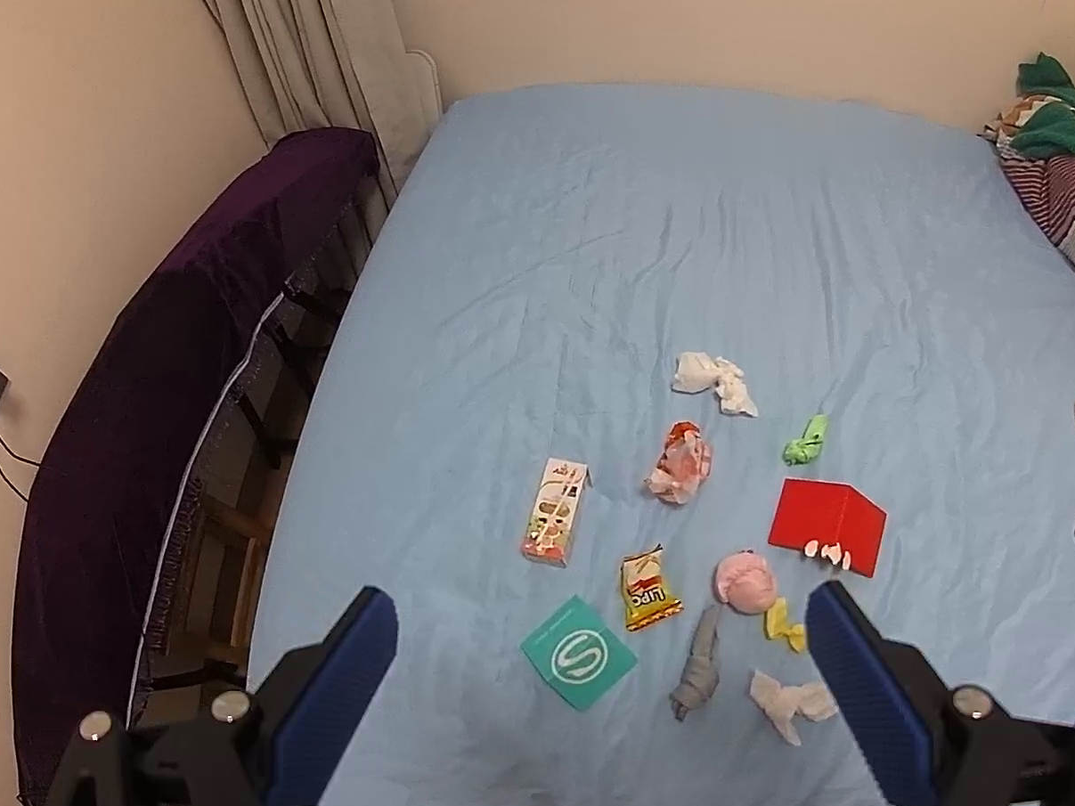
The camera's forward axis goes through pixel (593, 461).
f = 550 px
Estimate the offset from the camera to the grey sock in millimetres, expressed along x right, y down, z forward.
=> [105, 240, 547]
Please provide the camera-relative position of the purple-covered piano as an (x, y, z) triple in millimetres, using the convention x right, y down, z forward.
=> [-675, -67, 618]
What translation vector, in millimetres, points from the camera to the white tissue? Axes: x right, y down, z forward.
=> [148, -80, 684]
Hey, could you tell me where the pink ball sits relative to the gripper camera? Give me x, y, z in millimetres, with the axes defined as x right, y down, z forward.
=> [155, 147, 555]
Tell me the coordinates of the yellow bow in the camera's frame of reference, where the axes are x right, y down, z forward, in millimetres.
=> [208, 203, 566]
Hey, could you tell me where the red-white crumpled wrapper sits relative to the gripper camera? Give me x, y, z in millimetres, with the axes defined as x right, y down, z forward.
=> [89, 23, 602]
